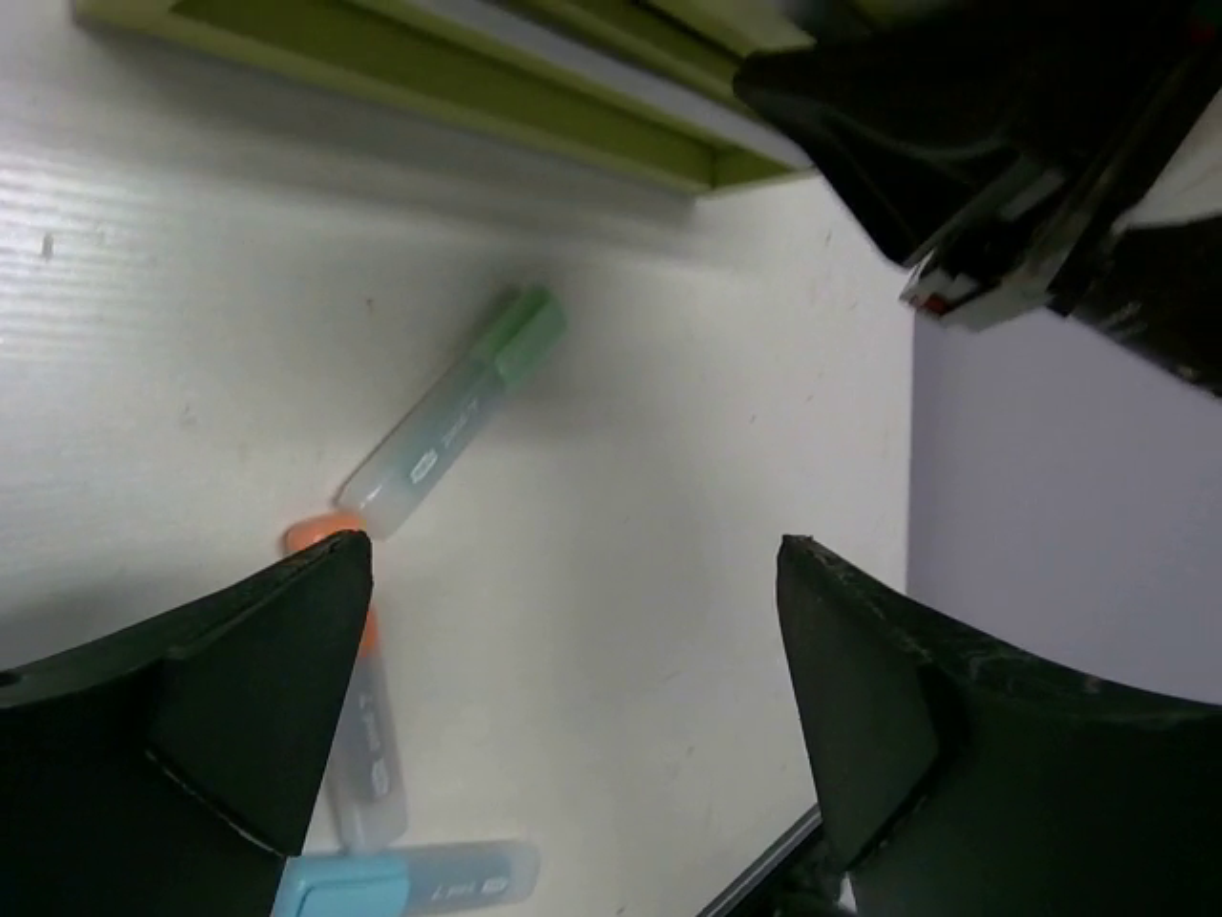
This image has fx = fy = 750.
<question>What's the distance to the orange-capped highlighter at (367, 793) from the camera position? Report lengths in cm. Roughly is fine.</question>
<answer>25 centimeters</answer>
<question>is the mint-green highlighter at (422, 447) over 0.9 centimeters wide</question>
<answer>yes</answer>
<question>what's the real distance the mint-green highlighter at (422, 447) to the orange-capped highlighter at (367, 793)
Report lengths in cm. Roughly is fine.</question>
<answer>12 centimeters</answer>
